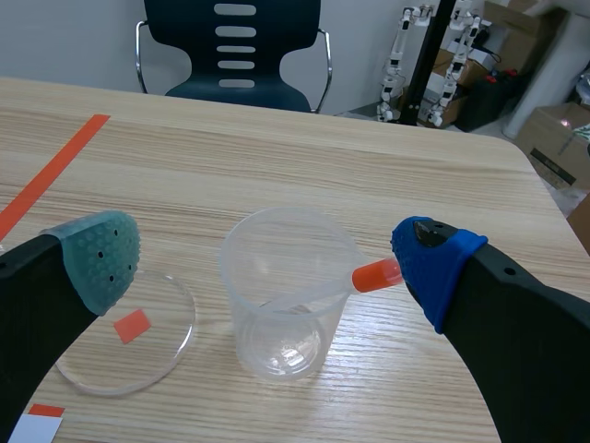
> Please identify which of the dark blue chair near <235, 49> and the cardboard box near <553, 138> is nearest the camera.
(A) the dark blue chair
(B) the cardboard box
(A) the dark blue chair
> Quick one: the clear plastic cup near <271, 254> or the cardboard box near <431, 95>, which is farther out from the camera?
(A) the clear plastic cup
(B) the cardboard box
(B) the cardboard box
